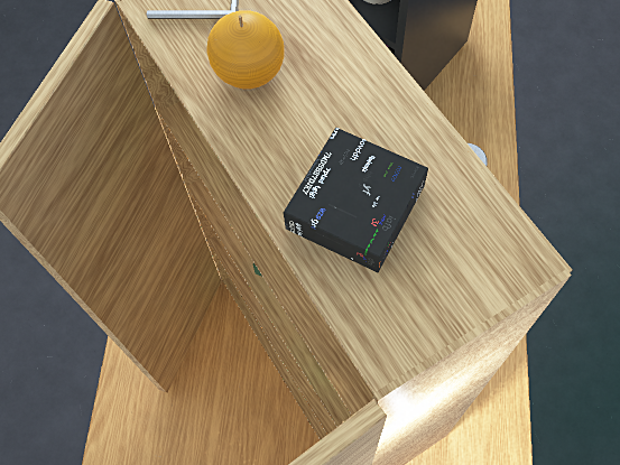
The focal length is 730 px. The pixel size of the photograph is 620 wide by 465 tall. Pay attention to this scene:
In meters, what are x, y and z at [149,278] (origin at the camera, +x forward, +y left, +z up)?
(0.920, 0.199, -0.057)

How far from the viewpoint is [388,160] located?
1.725ft

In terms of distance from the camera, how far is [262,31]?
21.65 inches

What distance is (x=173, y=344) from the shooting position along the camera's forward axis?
43.05 inches

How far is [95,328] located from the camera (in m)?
1.98

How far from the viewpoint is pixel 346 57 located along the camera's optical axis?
0.60 metres

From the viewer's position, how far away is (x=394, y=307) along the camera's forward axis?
1.667 feet

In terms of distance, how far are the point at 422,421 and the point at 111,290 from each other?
1.207 ft

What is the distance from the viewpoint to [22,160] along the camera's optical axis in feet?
1.93

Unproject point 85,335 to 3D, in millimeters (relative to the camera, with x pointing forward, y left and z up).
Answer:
(1975, 594, -273)

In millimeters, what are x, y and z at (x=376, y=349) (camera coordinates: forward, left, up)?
(496, -45, -79)

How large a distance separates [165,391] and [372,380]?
71.7 centimetres

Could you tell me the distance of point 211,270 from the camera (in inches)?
45.25

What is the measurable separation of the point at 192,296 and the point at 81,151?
46.8 centimetres

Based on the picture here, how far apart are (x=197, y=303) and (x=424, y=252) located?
0.67m

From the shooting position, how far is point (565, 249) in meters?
2.03
